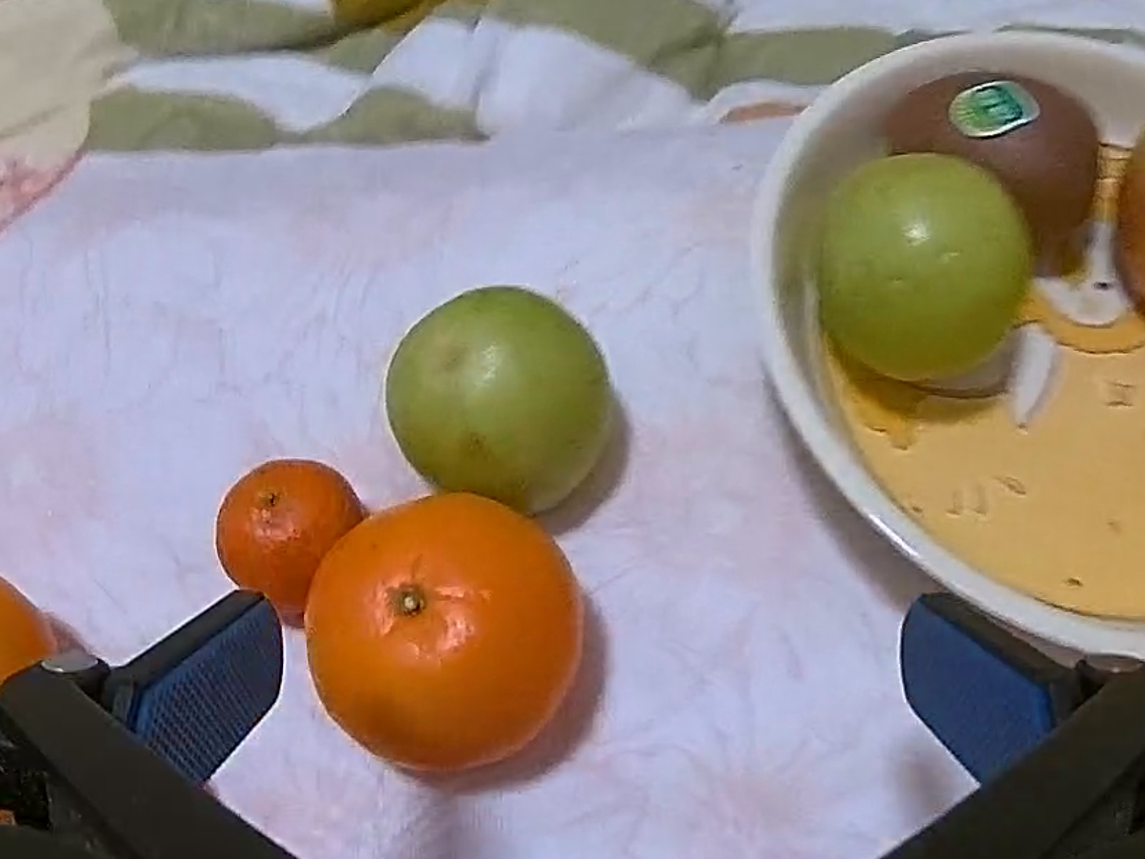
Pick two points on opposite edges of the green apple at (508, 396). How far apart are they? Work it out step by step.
True span ≈ 5.4 cm
Edge pixels: (389, 365), (617, 425)
Apparent span = sqrt((617 - 389)^2 + (425 - 365)^2) = 236 px
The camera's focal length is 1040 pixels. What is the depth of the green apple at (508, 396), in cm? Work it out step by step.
Distance from the camera = focal length * true span / apparent span = 1040 * 5.4 / 236 = 23.8 cm
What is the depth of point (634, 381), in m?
0.271
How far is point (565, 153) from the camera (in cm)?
33.3
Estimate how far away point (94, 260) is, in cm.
31.1
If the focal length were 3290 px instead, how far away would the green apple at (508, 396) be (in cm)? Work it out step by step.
Distance from the camera = focal length * true span / apparent span = 3290 * 5.4 / 236 = 75.3 cm
